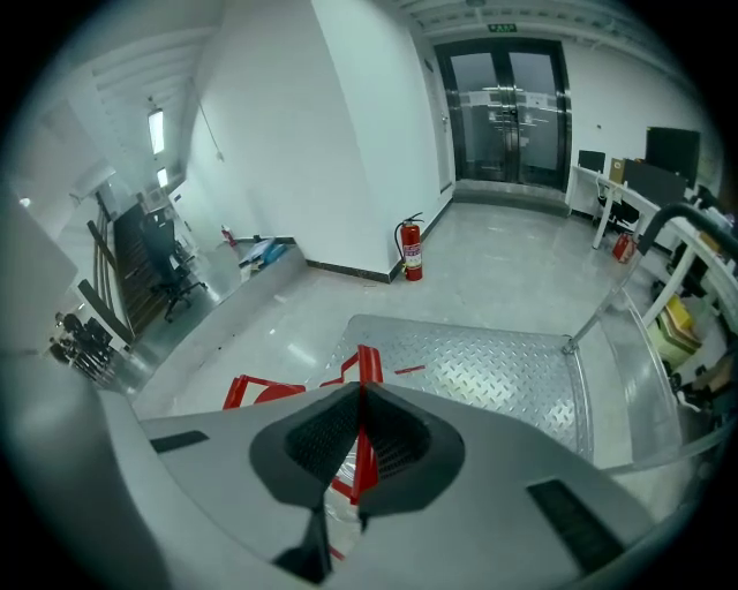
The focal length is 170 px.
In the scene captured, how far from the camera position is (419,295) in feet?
3.77

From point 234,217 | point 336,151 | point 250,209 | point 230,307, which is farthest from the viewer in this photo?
point 234,217

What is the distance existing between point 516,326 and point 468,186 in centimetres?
267.8

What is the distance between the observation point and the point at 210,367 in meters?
1.09

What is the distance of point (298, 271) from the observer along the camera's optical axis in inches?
68.93

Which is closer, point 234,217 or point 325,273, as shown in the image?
point 325,273

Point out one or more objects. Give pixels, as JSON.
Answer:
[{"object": "red handle", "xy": [366, 370]}]

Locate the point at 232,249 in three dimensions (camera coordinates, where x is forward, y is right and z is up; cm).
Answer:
(256.6, -236.4, 85.3)

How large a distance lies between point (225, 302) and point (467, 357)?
1722 millimetres

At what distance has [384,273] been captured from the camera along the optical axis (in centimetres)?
128.6

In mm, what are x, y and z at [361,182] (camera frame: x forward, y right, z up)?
(867, -30, 642)

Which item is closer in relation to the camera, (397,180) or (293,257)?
(397,180)

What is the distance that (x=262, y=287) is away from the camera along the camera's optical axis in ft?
4.86

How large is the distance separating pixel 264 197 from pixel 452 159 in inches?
105.31

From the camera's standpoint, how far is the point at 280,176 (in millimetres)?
1127

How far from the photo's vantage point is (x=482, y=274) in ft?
3.75

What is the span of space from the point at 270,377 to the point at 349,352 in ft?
1.97

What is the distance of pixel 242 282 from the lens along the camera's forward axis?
1.37 m
